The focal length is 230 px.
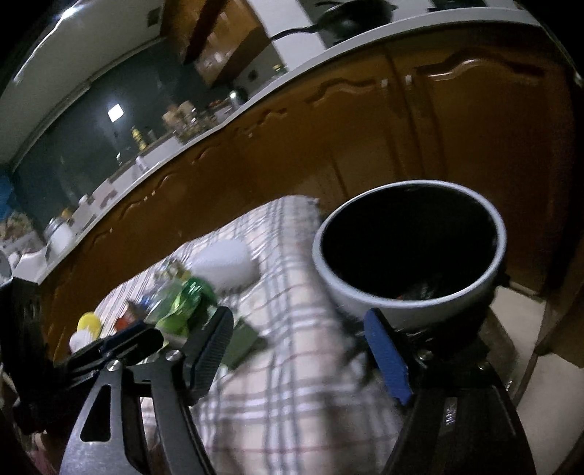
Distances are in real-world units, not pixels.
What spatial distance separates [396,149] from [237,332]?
2.105 feet

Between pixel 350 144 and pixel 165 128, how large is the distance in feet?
6.13

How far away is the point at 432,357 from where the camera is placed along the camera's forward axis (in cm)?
7.0

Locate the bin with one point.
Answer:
(365,289)

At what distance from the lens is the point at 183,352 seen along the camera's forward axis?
0.248ft

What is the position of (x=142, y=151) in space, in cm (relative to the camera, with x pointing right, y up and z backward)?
(-137.6, 88.2, -153.0)

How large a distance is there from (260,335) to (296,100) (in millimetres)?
845

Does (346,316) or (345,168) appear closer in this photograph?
(346,316)

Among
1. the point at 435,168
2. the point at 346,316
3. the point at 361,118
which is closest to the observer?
the point at 346,316

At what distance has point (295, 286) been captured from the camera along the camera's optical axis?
235 millimetres

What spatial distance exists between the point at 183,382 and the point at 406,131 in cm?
67.3

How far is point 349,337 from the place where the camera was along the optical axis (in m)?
0.18

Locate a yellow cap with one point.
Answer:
(89,323)

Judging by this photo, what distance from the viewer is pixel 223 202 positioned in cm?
161.0

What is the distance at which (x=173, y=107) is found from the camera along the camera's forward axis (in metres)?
1.47

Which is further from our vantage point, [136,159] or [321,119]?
[136,159]

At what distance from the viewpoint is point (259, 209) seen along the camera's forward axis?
454mm

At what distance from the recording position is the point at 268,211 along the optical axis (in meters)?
0.42

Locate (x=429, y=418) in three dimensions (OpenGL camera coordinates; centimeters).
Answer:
(4.2, -5.3, -4.7)
